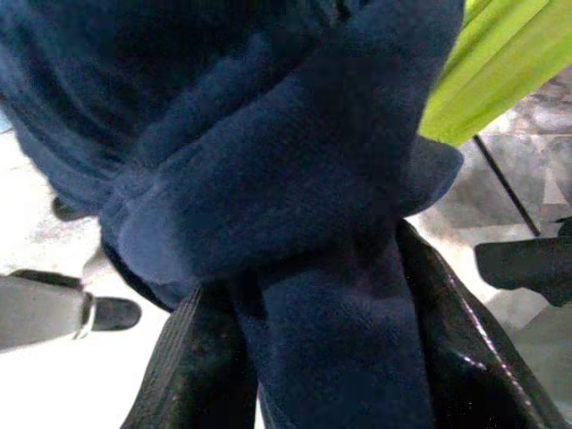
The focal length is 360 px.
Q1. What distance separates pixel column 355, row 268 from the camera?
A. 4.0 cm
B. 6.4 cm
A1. B. 6.4 cm

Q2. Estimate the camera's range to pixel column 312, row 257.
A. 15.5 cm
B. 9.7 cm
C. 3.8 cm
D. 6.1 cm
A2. D. 6.1 cm

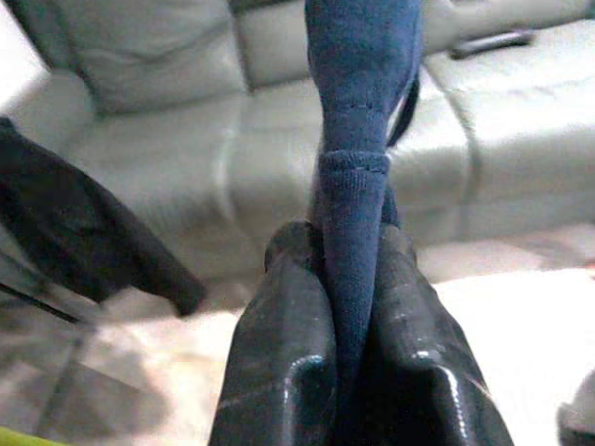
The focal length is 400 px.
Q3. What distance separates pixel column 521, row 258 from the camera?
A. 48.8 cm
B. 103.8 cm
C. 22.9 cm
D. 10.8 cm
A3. B. 103.8 cm

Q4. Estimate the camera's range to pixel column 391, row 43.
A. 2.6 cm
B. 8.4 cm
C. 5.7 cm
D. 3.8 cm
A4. B. 8.4 cm

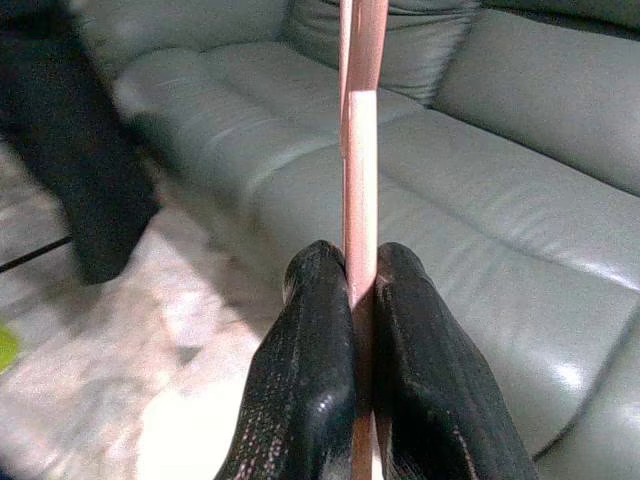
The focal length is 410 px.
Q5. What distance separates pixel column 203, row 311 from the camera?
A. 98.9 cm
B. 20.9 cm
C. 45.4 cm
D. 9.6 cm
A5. A. 98.9 cm

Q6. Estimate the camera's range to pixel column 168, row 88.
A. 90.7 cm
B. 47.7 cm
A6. A. 90.7 cm

